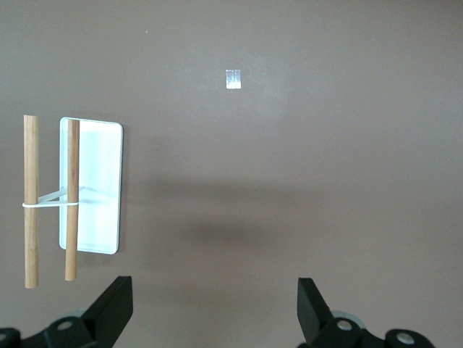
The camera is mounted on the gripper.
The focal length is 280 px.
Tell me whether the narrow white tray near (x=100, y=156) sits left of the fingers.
yep

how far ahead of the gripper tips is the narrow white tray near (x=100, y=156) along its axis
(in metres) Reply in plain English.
In the pointing direction, the distance still to close between the jaws and the narrow white tray near (x=100, y=156) is 0.336 metres.

